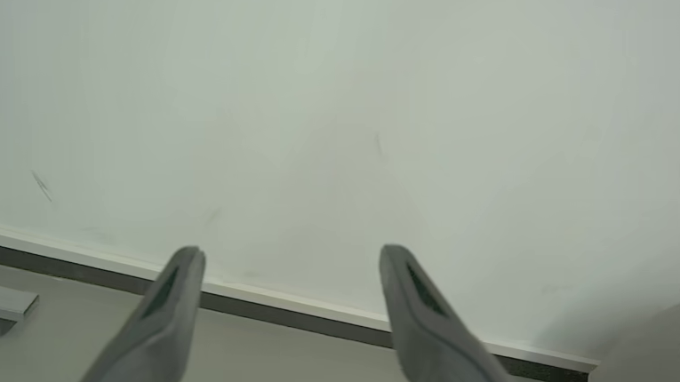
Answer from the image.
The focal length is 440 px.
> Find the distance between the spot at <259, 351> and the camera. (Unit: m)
The spot at <259, 351> sits 0.704 m from the camera.
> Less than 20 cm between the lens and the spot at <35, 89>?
nope
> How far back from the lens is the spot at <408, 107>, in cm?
From the viewpoint of this photo, the spot at <408, 107> is 59.6 cm away.
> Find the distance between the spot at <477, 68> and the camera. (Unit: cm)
The camera sees the spot at <477, 68> at a depth of 57.7 cm.
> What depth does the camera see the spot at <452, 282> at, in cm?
Seen from the camera, the spot at <452, 282> lies at a depth of 73.4 cm.
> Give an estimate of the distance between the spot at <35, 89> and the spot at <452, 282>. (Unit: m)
Between the spot at <35, 89> and the spot at <452, 282>, the distance is 0.695 m.
